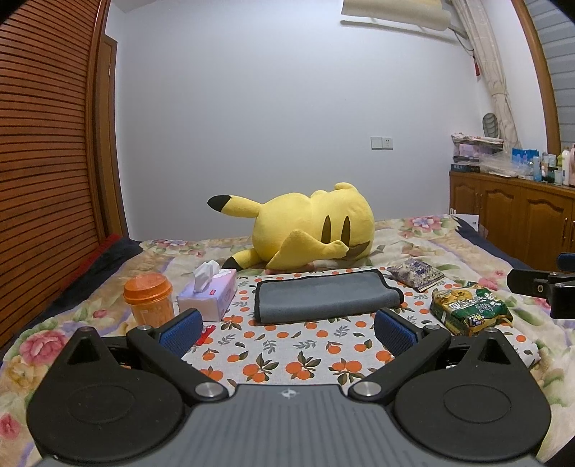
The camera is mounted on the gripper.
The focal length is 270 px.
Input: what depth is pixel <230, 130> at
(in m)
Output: 1.702
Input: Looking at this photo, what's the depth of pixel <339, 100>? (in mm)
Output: 1663
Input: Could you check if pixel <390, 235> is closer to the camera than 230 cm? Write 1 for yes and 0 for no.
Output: 1
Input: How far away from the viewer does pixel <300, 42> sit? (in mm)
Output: 1517
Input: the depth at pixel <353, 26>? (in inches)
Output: 57.9
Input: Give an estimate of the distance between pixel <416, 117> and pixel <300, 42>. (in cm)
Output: 103.7
